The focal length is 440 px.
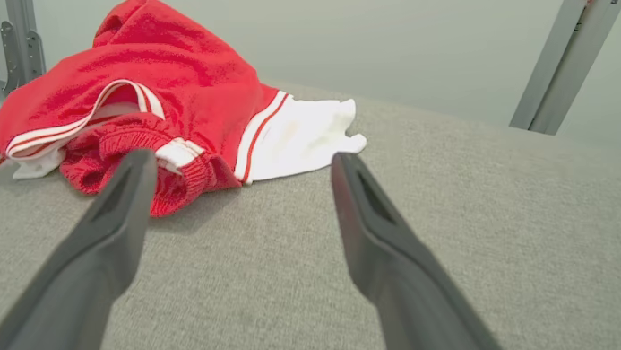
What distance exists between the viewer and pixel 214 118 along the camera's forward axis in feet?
1.076

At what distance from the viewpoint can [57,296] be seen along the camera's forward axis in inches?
2.51

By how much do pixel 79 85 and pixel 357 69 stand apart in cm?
55.6

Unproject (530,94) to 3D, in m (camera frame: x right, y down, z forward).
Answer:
(0.355, -0.134, 0.778)

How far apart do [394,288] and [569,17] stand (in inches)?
30.42

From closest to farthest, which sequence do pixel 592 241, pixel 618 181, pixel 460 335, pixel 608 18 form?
pixel 460 335 → pixel 592 241 → pixel 618 181 → pixel 608 18

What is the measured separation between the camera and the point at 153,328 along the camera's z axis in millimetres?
225

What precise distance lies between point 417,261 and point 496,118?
789 millimetres

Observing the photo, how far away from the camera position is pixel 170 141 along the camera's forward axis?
268 millimetres

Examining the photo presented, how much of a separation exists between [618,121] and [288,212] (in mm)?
697

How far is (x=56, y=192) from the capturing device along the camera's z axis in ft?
0.955

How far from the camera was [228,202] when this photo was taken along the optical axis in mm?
308

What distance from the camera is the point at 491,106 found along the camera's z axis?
31.33 inches

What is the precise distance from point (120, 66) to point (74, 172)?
100 mm

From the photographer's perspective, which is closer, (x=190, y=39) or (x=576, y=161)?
(x=190, y=39)

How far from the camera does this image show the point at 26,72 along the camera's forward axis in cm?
86.8

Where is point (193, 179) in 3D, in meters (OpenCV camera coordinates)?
(-0.072, 0.003, 0.261)

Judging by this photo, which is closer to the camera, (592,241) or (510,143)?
(592,241)

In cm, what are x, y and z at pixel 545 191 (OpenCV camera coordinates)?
(18.5, 1.2, 38.7)

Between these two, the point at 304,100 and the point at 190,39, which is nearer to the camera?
the point at 190,39

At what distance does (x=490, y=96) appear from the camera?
787 millimetres

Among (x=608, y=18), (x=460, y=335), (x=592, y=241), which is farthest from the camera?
(x=608, y=18)

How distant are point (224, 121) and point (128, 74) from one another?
3.48 inches
